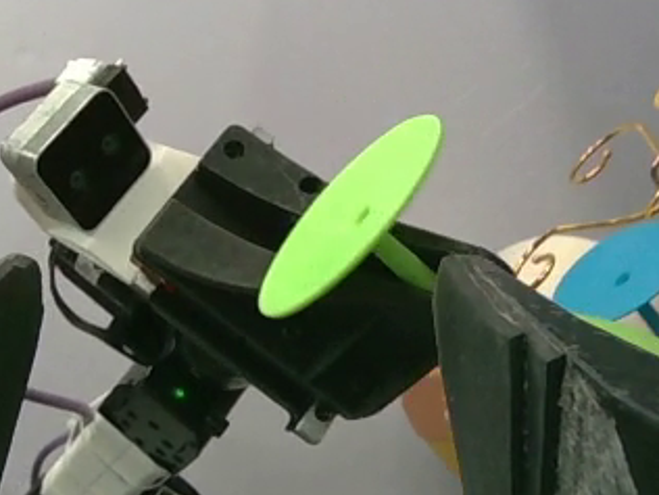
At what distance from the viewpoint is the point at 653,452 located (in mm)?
71

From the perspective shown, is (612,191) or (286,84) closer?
(286,84)

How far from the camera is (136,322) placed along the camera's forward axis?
1.290ft

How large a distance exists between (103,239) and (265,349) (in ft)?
0.24

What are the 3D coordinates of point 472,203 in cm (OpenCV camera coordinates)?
(15.4, -4.9, 89.9)

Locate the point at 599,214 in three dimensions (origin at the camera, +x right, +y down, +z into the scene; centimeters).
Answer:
(29.9, -3.8, 92.6)

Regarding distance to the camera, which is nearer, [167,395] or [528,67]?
[167,395]

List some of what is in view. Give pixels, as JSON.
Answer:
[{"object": "blue glass", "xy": [618, 270]}]

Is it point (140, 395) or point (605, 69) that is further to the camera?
point (605, 69)

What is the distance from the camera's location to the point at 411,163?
0.698 ft

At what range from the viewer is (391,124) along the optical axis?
874 millimetres

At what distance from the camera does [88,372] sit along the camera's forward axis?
0.81m

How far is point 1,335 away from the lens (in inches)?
4.84

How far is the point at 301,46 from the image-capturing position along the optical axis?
848mm

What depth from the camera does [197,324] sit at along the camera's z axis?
29.4 cm

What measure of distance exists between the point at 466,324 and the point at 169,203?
17.0cm

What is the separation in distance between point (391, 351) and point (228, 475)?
646 millimetres

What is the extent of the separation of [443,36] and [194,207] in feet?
2.12
